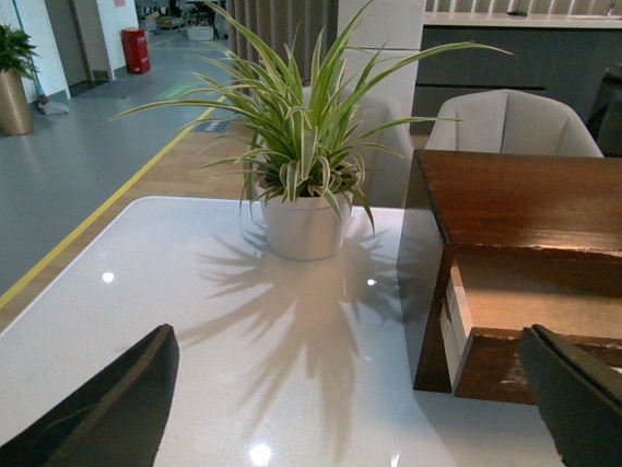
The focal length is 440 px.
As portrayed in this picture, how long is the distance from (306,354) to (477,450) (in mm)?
218

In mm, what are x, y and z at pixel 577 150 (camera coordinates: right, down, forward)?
(646, -201, 1066)

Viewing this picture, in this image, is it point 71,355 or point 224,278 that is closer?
point 71,355

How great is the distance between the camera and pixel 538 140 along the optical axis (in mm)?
1125

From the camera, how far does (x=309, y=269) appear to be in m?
0.712

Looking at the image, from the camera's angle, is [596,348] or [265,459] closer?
[596,348]

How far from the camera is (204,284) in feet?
2.197

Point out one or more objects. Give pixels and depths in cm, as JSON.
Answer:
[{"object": "drawer", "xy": [501, 362], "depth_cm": 32.9}, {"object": "potted spider plant", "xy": [305, 214], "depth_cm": 66.4}]

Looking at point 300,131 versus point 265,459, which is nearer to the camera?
point 265,459

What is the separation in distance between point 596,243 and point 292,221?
1.325 ft

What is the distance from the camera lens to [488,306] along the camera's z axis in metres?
0.441

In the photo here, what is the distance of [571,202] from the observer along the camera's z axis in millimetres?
469

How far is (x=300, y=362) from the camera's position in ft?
1.762

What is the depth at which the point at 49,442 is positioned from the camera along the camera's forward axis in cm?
6.3

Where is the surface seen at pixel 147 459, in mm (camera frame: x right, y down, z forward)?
(-33, 46, 85)

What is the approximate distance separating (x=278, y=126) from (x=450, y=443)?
1.503 ft

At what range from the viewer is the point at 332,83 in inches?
27.06

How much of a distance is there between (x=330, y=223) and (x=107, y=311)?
1.157 feet
